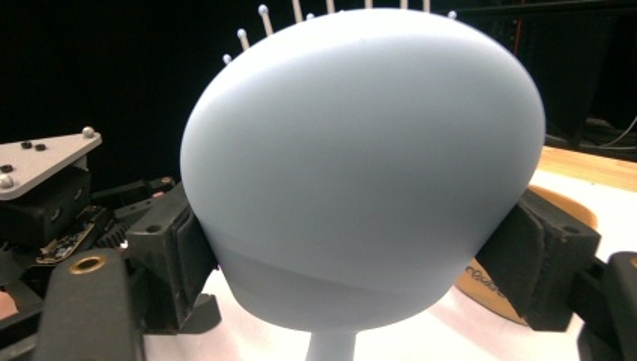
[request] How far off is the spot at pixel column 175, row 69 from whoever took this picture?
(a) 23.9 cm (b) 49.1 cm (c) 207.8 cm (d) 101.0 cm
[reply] d
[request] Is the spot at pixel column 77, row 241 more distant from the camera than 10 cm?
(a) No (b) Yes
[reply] b
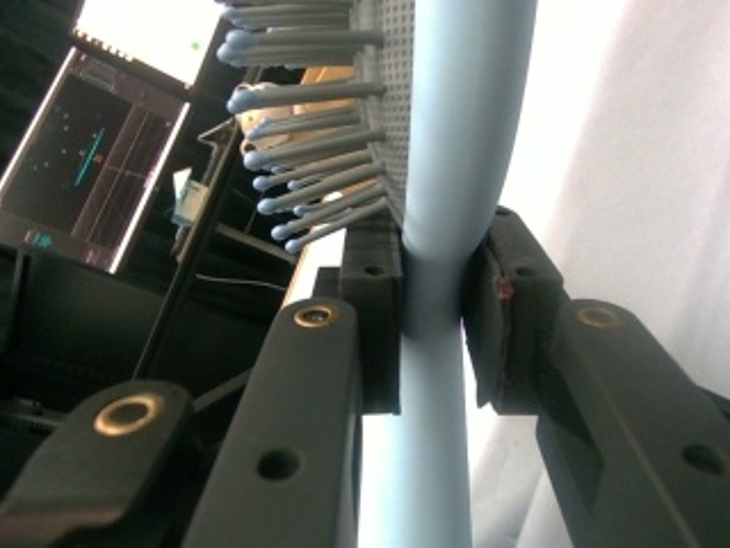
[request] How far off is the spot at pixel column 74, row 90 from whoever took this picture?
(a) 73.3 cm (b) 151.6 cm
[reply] b
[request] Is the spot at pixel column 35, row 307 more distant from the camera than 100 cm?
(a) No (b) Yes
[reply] b
